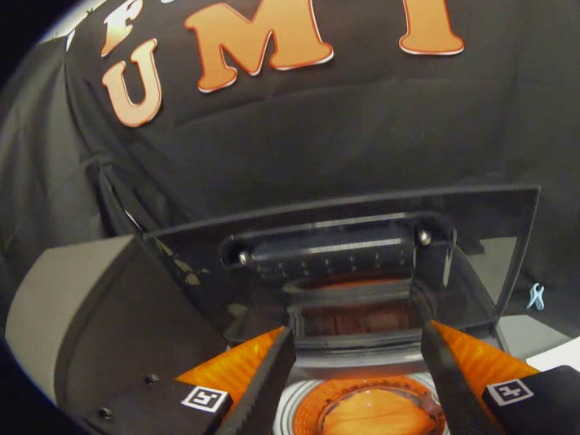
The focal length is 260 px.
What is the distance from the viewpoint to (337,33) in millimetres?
513

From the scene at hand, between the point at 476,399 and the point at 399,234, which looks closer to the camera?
the point at 476,399

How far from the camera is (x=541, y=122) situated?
47.3cm

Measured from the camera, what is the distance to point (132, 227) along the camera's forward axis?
1.008 meters

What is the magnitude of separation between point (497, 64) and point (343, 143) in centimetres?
55.5

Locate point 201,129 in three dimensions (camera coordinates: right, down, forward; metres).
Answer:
(-0.291, -0.307, 0.749)

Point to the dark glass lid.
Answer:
[349, 248]

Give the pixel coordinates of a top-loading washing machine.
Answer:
(284, 419)

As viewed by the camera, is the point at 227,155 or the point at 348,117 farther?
the point at 227,155

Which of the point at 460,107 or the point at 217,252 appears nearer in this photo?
the point at 217,252

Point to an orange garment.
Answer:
(369, 424)

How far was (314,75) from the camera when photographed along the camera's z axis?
0.600 m

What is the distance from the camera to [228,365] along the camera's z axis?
0.102 metres

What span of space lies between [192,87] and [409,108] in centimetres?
63.8

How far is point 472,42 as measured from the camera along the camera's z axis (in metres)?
0.426

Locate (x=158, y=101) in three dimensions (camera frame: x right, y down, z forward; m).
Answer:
(-0.461, -0.419, 0.696)

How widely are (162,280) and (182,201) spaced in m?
0.714

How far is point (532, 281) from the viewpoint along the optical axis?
2.456 ft

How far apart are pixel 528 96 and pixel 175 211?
1.353 meters

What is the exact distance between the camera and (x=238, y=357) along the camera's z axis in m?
0.110
